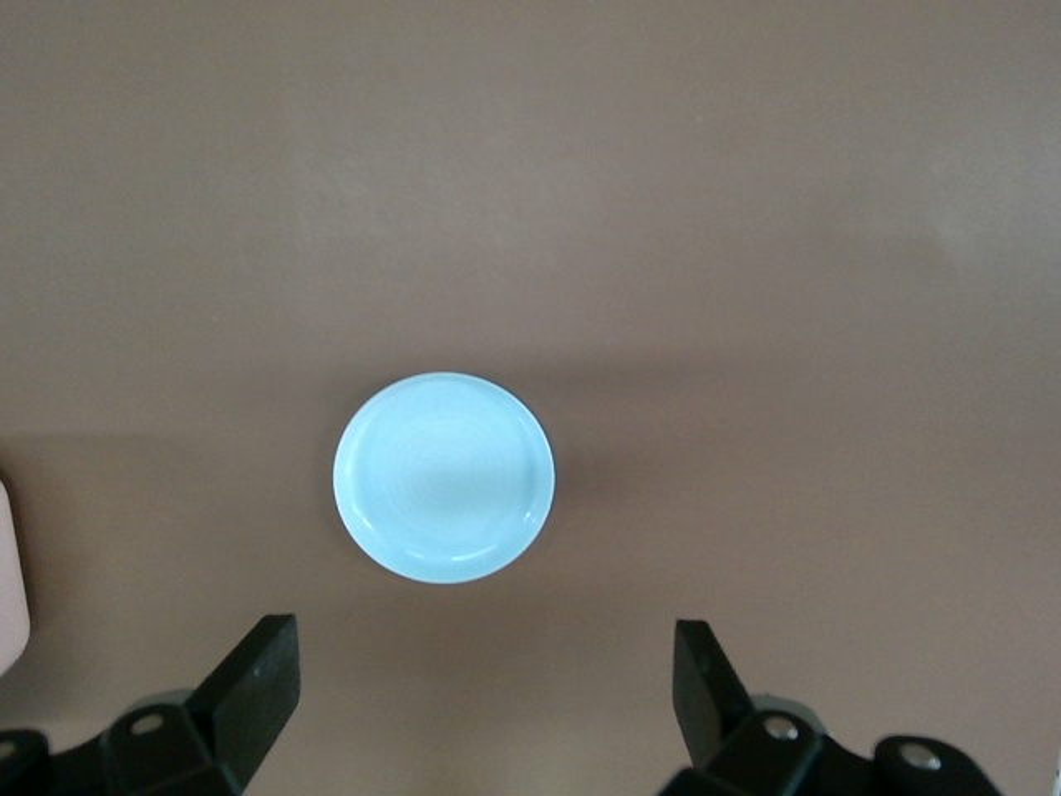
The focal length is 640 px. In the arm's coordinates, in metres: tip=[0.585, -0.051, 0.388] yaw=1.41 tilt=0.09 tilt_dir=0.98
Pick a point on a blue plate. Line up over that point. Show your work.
Blue plate: pixel (443, 480)
Where the gripper would land: (478, 401)
Error right in the image ≈ -0.031 m
Error up in the image ≈ -0.069 m
Image right, in the arm's axes = (cos(yaw), sin(yaw)) = (cos(1.41), sin(1.41)) = (0.160, 0.987)
Image up, in the arm's axes = (-sin(yaw), cos(yaw)) = (-0.987, 0.160)
Move = error right * image right + error up * image up = -0.031 * (0.160, 0.987) + (-0.069) * (-0.987, 0.160) = (0.063, -0.042) m
Target = tip + move = (0.585, -0.051) + (0.063, -0.042) = (0.648, -0.093) m
Length of the move = sqrt(0.063^2 + (-0.042)^2) = 0.076 m
Lined up before the move (within 0.02 m)? 0.076 >= 0.02, so no
